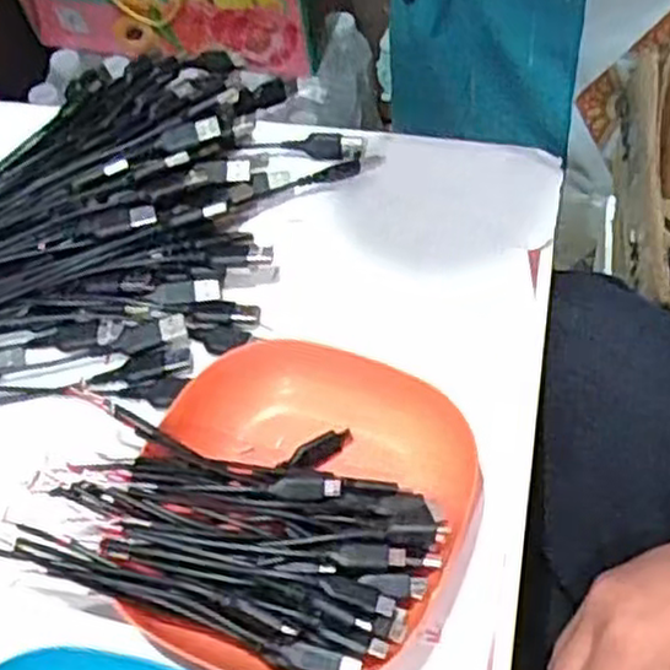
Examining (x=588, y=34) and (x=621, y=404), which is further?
(x=588, y=34)

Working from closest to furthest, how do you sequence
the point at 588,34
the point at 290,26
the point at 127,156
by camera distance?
the point at 127,156
the point at 588,34
the point at 290,26

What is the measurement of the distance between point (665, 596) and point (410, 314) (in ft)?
0.582

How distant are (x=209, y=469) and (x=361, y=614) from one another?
0.300 feet

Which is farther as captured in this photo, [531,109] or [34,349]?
[531,109]

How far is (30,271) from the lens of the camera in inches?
18.81

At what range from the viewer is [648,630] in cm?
36.2

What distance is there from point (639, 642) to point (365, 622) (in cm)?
11.5

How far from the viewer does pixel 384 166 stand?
20.10 inches

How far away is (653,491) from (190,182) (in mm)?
286

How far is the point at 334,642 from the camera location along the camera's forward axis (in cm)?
34.8

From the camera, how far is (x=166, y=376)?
0.449m

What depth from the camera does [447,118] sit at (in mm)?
841

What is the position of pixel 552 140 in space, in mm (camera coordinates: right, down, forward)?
(213, -191, 850)

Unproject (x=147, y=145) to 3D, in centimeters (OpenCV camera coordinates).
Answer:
(-10.1, -10.4, 49.8)

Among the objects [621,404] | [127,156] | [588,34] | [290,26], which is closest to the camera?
[621,404]

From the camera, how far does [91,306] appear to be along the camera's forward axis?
1.553 feet

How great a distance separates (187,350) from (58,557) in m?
0.122

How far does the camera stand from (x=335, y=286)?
18.40 inches

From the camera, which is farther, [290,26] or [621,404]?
[290,26]

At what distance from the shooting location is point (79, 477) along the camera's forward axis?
38.5 centimetres

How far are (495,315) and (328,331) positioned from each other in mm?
85

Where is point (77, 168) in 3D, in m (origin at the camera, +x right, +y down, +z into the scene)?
(-0.138, -0.091, 0.500)
